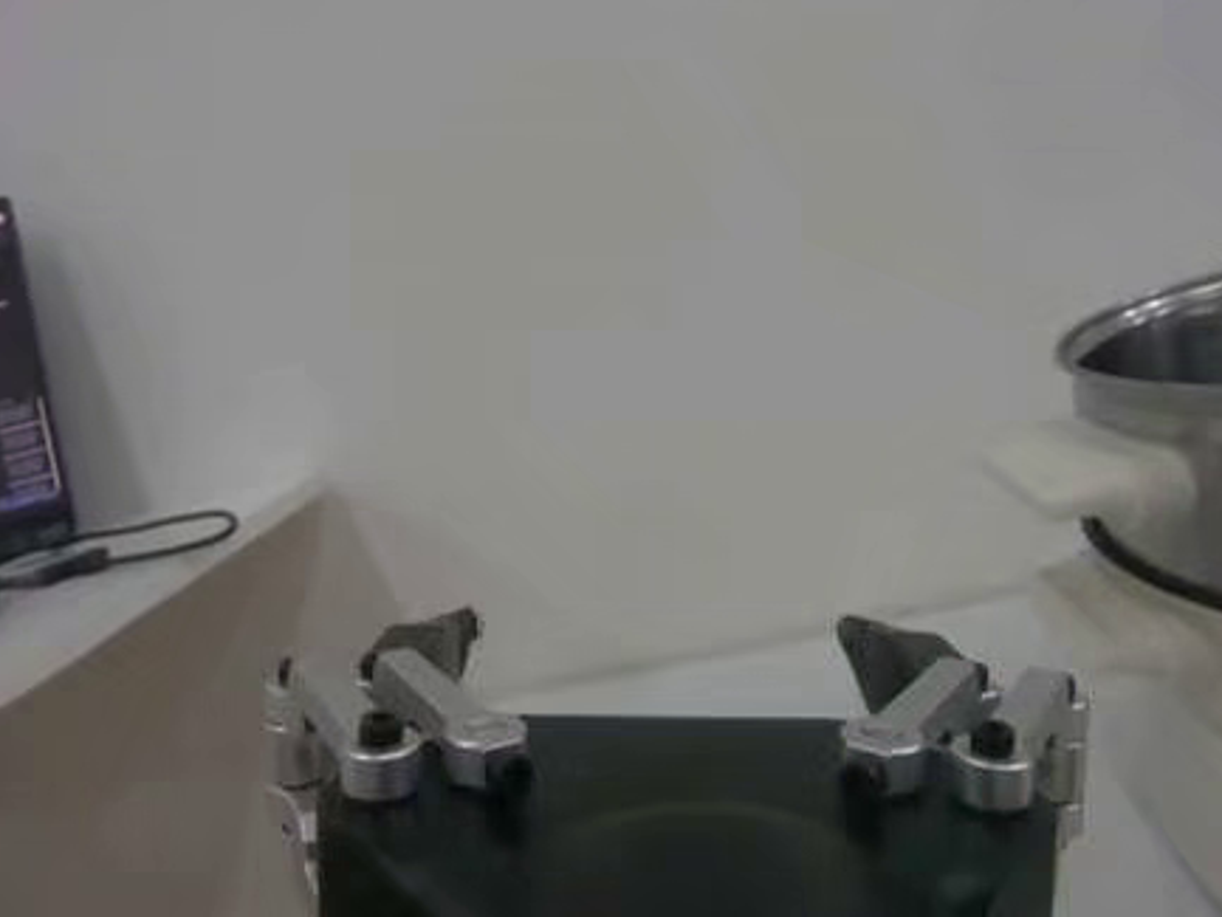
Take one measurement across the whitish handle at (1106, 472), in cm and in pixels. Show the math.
True size ≈ 7.1 cm
Opposite edges: (988, 467), (1191, 477)
Size in the image = √((1191 − 988)² + (477 − 467)²) = 203 px
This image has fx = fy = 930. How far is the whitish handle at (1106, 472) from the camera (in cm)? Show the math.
Depth = focal length × true size / size in the image = 930 × 7.1 / 203 = 32.5 cm
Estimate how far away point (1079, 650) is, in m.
0.335
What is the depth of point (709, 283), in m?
0.647
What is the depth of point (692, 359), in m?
0.656
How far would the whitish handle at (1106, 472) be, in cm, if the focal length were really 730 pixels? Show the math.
Depth = focal length × true size / size in the image = 730 × 7.1 / 203 = 25.5 cm
